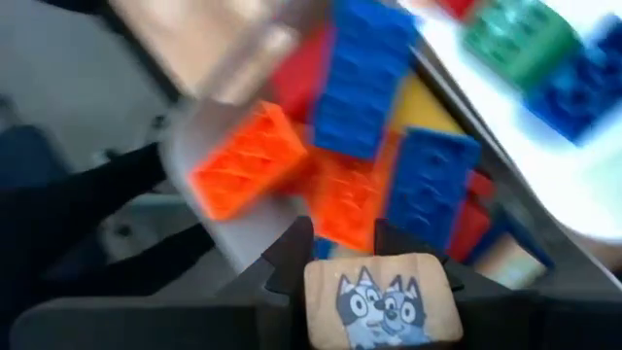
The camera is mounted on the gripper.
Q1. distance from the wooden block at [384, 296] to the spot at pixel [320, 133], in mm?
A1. 97mm

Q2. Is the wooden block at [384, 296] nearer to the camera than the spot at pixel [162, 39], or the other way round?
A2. The wooden block at [384, 296]

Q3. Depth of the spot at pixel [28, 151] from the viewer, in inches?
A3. 41.8in

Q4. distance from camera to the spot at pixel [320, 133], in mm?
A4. 141mm

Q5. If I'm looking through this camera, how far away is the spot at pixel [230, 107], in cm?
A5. 18.1cm

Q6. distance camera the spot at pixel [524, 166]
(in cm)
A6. 17.5cm

